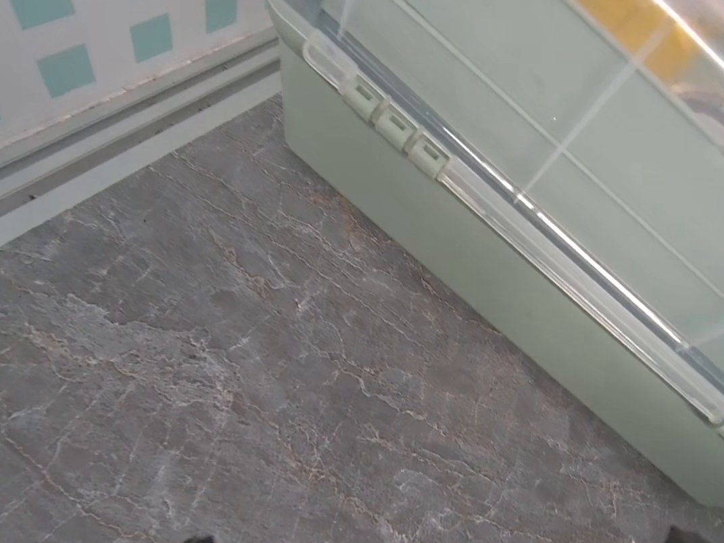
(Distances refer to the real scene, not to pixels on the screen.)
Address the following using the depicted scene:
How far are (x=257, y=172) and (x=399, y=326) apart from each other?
0.439ft

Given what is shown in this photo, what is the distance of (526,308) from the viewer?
246mm

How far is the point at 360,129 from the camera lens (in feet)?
0.80

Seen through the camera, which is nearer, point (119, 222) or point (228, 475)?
point (228, 475)

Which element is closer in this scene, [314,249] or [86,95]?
[314,249]

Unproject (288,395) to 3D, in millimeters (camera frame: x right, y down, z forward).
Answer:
(-40, 67, 265)

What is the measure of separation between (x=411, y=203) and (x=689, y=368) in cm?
16.0

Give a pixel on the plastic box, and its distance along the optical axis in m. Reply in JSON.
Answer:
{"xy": [697, 228], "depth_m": 0.162}

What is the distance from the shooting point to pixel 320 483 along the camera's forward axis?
0.25 meters

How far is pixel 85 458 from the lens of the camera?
234mm

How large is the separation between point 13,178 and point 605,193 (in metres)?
0.32

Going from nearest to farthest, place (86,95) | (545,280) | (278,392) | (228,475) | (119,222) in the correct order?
(545,280), (228,475), (278,392), (119,222), (86,95)

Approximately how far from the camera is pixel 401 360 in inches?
11.36

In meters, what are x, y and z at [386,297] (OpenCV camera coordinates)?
(0.018, 0.017, 0.304)

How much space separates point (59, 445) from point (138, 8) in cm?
25.9

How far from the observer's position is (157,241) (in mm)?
286

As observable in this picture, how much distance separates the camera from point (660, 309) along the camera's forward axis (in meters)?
0.19

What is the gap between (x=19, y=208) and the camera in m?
0.28
